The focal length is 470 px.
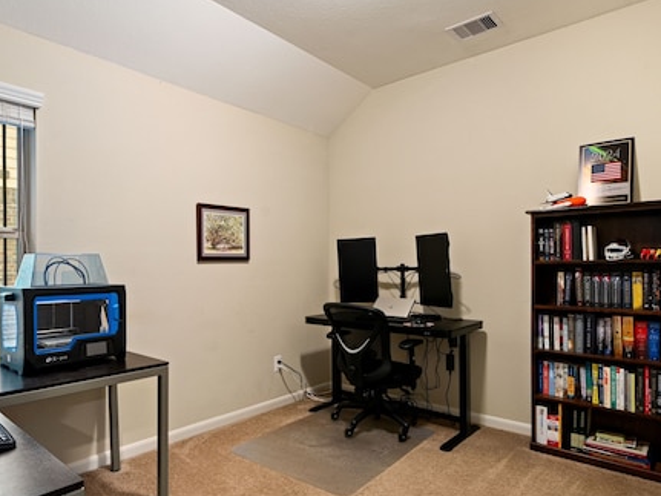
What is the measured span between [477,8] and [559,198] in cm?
127

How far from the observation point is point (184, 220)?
3176 millimetres

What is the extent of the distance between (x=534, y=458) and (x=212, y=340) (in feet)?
7.39

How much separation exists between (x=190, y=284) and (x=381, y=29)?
216 centimetres

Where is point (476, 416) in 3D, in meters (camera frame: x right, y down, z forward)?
(1.09, 1.28, 3.59)

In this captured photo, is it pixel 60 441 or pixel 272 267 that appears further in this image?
pixel 272 267

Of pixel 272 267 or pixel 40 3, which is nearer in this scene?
pixel 40 3

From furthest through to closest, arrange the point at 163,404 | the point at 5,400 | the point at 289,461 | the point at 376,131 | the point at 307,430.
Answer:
the point at 376,131
the point at 307,430
the point at 289,461
the point at 163,404
the point at 5,400

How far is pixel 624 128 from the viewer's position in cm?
312

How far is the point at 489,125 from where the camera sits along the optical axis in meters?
3.61

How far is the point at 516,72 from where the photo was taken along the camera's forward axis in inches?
139

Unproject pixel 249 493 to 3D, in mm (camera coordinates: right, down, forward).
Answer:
(-437, 1308, 2374)

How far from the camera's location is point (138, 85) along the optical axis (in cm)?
293

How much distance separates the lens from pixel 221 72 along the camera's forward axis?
3.25 metres

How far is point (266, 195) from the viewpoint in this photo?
383cm

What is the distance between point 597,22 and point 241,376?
3420 mm

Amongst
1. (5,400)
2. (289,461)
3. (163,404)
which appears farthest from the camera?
(289,461)

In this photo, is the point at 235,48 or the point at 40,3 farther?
the point at 235,48

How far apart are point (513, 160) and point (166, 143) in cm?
243

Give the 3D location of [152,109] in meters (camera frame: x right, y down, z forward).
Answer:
(-1.18, -0.90, 3.01)

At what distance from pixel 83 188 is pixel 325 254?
7.68ft

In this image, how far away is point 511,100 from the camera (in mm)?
3534

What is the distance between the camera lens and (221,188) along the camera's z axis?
3458mm
